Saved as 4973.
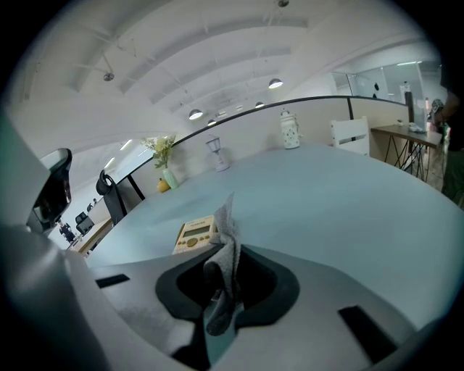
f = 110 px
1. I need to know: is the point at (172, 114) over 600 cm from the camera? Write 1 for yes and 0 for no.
0
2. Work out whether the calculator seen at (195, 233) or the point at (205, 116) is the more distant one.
point at (205, 116)
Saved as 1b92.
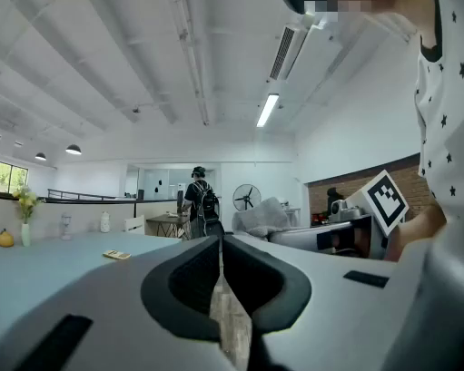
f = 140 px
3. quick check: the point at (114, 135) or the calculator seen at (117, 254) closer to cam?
calculator seen at (117, 254)
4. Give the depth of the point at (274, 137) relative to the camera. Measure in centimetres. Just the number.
409.0
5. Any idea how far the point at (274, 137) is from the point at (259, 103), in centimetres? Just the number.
127.9
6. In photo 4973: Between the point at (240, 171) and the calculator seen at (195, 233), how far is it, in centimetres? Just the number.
32.2
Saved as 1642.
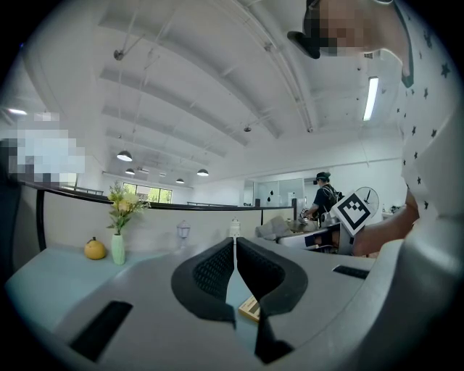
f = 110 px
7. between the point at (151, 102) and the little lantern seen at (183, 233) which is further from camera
point at (151, 102)
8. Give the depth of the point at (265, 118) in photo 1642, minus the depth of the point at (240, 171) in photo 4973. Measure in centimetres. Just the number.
228.9
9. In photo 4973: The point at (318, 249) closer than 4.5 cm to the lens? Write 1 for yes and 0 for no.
0
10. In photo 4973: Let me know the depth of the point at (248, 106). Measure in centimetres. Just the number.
456.9
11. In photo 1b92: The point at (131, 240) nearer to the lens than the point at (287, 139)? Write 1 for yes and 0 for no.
1
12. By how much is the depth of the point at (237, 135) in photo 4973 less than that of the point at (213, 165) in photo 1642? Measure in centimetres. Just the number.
526.8
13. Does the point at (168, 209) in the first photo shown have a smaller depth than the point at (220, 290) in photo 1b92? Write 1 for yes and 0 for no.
1
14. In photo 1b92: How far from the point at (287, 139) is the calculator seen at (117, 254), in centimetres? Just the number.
464.5
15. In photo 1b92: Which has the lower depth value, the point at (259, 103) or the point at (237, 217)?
point at (237, 217)
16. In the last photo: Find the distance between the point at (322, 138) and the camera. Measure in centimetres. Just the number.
262.3
